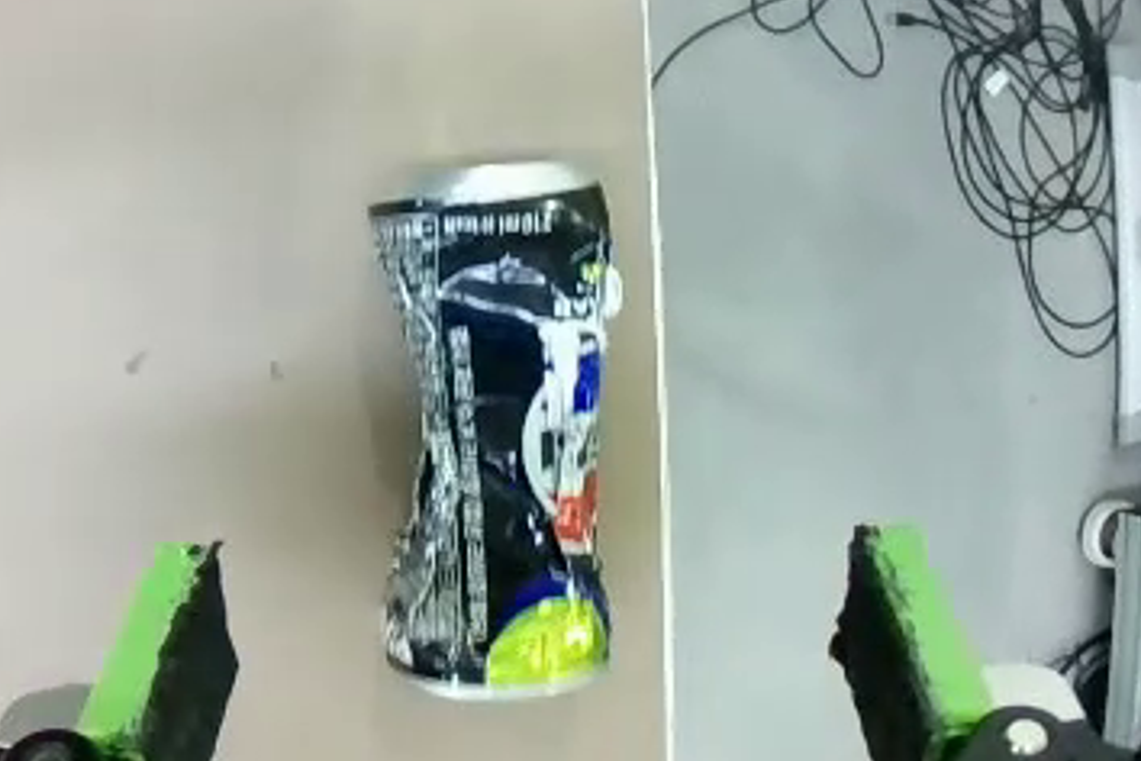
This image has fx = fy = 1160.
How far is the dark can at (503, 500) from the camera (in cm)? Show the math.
Real span ≈ 11.1 cm
Edge pixels: (493, 163), (510, 698)
Apparent span = √((510 − 493)² + (698 − 163)²) = 535 px
Distance from the camera = focal length × real span ÷ apparent span = 1160 × 11.1 ÷ 535 = 24.1 cm
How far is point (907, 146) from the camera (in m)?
1.252
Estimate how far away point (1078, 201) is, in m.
1.304
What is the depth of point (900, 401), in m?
1.242
